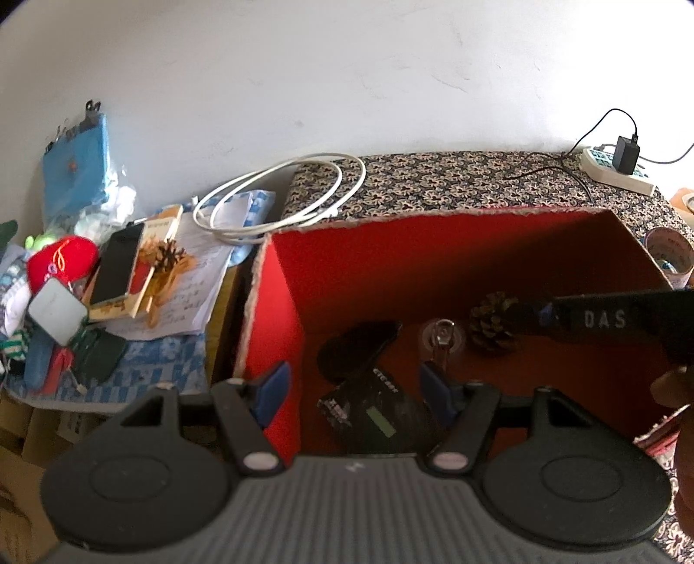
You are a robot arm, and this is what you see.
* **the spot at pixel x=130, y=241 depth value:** 425 millimeters
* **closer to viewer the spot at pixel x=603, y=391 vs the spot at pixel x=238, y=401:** the spot at pixel x=238, y=401
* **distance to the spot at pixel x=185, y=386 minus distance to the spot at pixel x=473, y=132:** -254 millimeters
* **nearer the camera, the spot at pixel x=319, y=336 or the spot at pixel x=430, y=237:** the spot at pixel x=430, y=237
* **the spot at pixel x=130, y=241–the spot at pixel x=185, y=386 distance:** 296 millimeters
